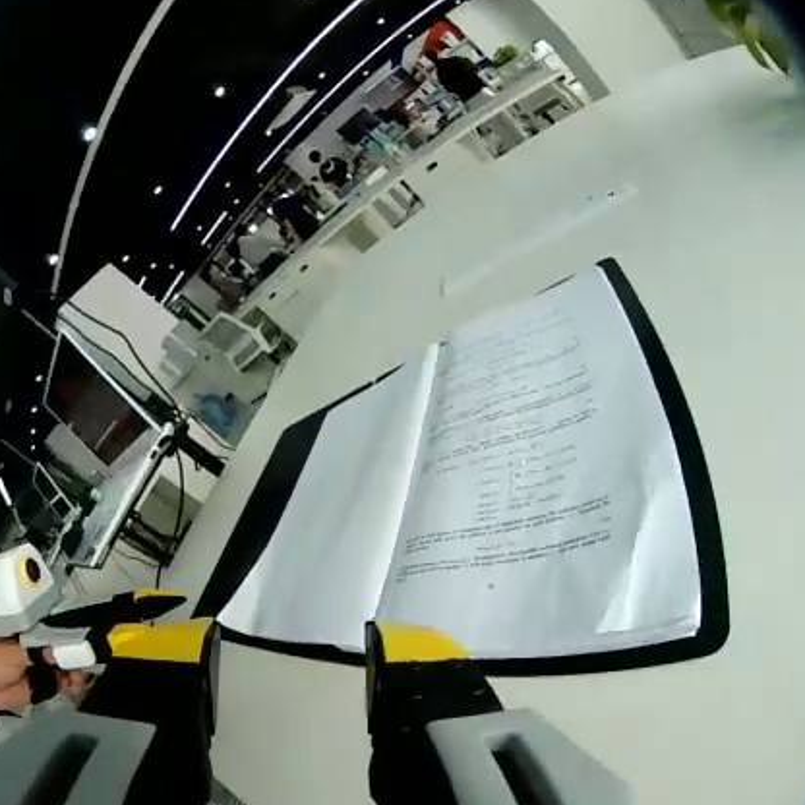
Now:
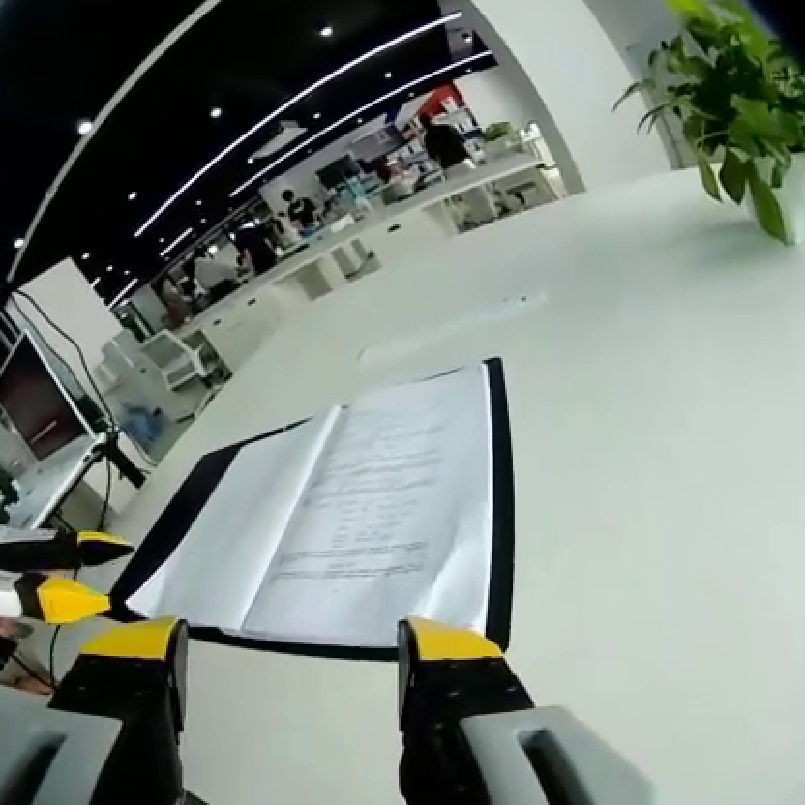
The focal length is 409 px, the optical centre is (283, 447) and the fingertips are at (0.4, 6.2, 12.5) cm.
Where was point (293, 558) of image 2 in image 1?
[424, 543]
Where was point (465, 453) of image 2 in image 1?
[618, 374]
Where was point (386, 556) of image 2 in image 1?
[554, 526]
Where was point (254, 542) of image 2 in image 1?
[367, 527]
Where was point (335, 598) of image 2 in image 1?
[495, 594]
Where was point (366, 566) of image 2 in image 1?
[530, 543]
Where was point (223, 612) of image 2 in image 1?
[339, 624]
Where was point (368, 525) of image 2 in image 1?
[519, 486]
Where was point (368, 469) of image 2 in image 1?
[498, 411]
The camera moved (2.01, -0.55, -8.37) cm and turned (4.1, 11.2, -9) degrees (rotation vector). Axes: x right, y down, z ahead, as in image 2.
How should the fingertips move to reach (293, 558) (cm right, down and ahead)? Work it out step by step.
Match in image 1: (424, 543)
Lens distortion: too large to triangulate
Depth by eye ≈ 32.6 cm
Right of the camera ≈ 0.8 cm
Down from the camera ≈ 9.0 cm
From the fingertips = (right, down, depth) - fingertips = (0.8, 9.0, 32.6) - (0.4, 6.2, 12.5) = (0.4, 2.8, 20.1) cm
Between the fingers? no
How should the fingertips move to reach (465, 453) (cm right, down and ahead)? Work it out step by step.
Match in image 1: (618, 374)
Lens distortion: too large to triangulate
Depth by eye ≈ 30.3 cm
Right of the camera ≈ 14.4 cm
Down from the camera ≈ 0.5 cm
From the fingertips = (right, down, depth) - fingertips = (14.4, 0.5, 30.3) - (0.4, 6.2, 12.5) = (14.0, -5.7, 17.8) cm
Between the fingers? no
